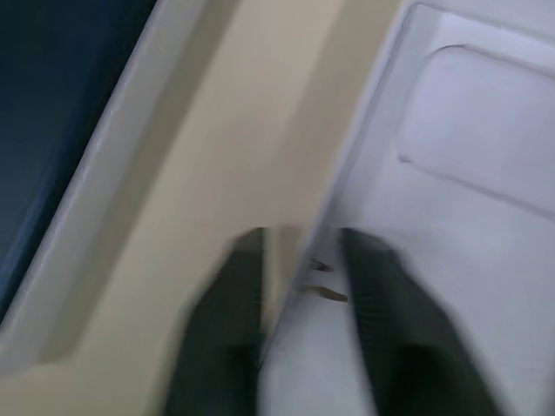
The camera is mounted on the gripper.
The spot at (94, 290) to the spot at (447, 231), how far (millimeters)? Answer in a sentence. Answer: In the real scene, the spot at (94, 290) and the spot at (447, 231) are separated by 110 mm, point to point.
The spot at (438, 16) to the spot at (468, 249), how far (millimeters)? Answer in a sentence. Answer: In the real scene, the spot at (438, 16) and the spot at (468, 249) are separated by 74 mm, point to point.
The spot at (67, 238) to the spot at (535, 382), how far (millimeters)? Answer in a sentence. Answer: In the real scene, the spot at (67, 238) and the spot at (535, 382) are separated by 139 mm, point to point.
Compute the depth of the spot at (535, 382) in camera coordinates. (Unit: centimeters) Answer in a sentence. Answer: From the lens, the spot at (535, 382) is about 9.2 cm away.
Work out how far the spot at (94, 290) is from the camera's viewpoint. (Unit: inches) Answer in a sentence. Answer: The spot at (94, 290) appears at a camera distance of 4.3 in.
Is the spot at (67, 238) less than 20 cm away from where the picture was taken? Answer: Yes
